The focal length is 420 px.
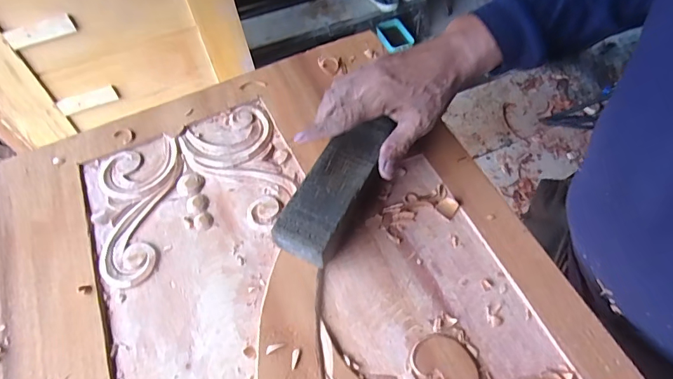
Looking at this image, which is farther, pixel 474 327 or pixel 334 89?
pixel 334 89

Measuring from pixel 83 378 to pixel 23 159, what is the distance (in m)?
0.271

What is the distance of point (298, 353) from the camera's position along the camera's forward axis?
0.372m

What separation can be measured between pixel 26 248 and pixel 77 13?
0.843 m

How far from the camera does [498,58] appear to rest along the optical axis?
40.7cm

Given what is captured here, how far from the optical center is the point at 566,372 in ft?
1.158

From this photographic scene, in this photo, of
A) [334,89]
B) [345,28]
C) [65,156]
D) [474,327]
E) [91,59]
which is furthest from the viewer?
[345,28]

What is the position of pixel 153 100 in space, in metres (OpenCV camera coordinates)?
(-0.558, -0.273, 1.295)

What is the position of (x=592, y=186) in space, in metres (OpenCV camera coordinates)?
(0.219, -0.002, 0.362)

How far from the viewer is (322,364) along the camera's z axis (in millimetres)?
369

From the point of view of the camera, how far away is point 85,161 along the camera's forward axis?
1.603 feet

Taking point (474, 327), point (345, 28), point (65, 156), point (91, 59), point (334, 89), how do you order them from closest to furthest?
point (474, 327) → point (334, 89) → point (65, 156) → point (91, 59) → point (345, 28)

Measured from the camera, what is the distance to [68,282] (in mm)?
414

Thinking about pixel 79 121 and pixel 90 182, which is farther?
pixel 79 121

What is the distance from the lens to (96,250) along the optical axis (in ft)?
1.423

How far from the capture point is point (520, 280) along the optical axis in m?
0.397

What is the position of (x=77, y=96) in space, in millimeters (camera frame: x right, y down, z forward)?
(-715, -255, 1171)

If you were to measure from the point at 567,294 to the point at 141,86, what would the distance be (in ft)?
4.038

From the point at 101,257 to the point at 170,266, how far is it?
0.073 m

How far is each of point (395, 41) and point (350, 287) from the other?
65.59 inches

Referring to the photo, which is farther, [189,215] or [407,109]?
[189,215]

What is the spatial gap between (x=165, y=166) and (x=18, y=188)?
6.32 inches

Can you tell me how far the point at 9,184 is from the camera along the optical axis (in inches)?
18.67
